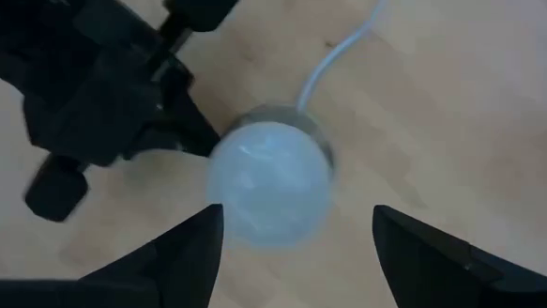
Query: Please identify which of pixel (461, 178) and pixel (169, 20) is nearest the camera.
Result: Going with pixel (169, 20).
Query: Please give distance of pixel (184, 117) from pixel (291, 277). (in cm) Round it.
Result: Approximately 18cm.
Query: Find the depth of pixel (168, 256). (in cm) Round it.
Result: 7cm.
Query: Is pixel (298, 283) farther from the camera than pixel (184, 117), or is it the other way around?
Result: I think pixel (298, 283).
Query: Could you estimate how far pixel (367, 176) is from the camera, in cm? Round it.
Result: I'd estimate 28cm.
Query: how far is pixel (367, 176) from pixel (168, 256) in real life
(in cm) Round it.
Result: Roughly 24cm.
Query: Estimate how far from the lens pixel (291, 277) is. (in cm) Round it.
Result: Estimated at 29cm.
